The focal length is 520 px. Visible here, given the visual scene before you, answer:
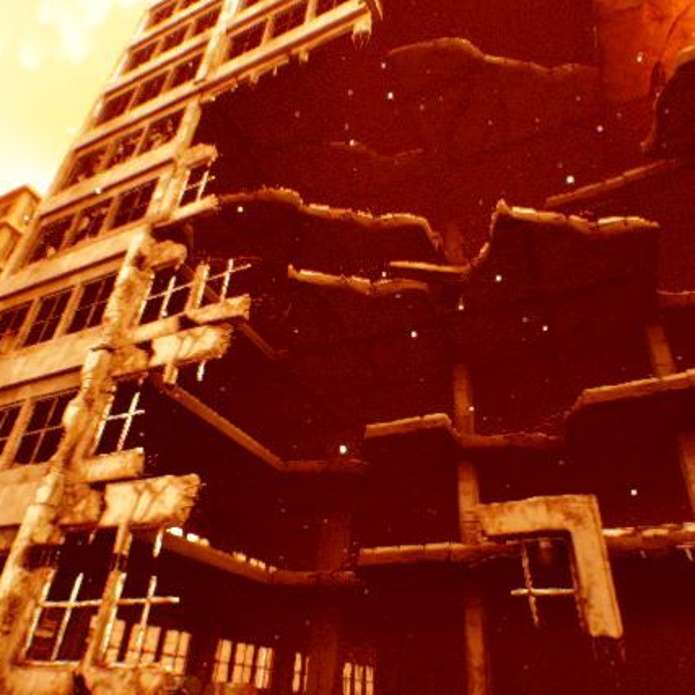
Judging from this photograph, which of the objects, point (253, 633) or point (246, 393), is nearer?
point (246, 393)

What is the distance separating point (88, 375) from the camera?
9559 millimetres

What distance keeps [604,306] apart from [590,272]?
1418 mm

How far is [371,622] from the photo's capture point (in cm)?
1764

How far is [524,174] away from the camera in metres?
16.7

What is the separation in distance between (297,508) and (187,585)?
14.8 feet

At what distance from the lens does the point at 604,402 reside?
34.4 ft

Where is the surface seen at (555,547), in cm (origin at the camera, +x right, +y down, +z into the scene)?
(285, 276, 680)

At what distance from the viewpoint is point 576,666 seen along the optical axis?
1570 cm

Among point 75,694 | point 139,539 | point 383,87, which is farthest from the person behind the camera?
point 383,87

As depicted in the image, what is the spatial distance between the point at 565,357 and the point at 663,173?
507 cm

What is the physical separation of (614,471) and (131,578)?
12.8 metres

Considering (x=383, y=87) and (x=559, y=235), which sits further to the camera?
(x=383, y=87)

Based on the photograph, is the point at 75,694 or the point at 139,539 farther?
the point at 139,539

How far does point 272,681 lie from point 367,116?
21.4 m

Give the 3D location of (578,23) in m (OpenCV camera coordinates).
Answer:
(6.88, -9.48, 16.03)

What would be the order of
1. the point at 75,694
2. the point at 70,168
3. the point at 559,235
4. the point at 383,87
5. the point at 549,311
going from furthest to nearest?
the point at 383,87 > the point at 70,168 > the point at 549,311 > the point at 559,235 > the point at 75,694

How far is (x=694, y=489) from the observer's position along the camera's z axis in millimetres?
10507

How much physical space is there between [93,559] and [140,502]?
5.26m

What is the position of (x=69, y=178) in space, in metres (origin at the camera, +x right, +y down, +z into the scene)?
(-8.21, -4.90, 16.22)

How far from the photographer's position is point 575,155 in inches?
633

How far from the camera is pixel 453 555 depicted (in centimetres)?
980

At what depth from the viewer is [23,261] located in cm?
1428
